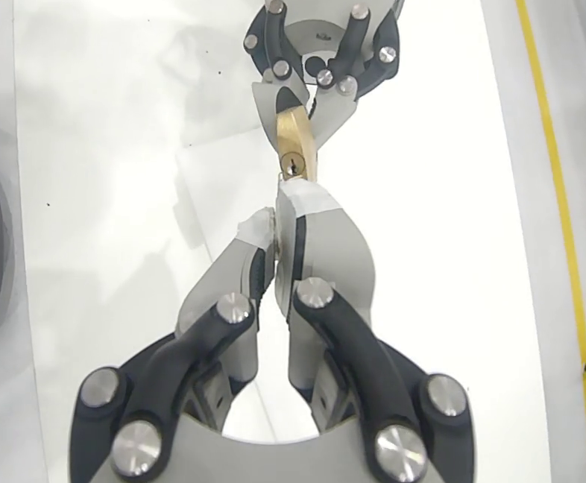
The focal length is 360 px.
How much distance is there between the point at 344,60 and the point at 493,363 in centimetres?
47.0

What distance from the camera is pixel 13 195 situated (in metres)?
0.260

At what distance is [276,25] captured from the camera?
17.3 cm

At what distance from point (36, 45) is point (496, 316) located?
605mm

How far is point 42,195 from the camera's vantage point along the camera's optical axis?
0.268m

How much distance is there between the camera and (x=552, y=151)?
6.489 ft

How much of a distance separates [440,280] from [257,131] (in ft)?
0.940

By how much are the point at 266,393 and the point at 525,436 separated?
40.2cm

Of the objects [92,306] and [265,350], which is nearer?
[92,306]

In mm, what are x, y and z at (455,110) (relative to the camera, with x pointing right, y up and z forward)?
(223, 178, 485)

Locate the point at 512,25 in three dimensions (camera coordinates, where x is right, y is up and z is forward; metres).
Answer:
(1.239, 1.202, 1.937)

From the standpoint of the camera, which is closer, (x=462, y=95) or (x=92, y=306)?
(x=92, y=306)

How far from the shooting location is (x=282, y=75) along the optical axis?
0.574 ft

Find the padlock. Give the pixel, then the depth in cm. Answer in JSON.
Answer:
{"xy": [294, 139], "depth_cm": 16.7}

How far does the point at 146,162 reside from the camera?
0.304 meters

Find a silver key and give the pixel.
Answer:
[276,241]

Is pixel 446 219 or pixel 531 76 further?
pixel 531 76

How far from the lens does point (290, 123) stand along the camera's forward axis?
0.546ft

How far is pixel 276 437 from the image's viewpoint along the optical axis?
13.83 inches
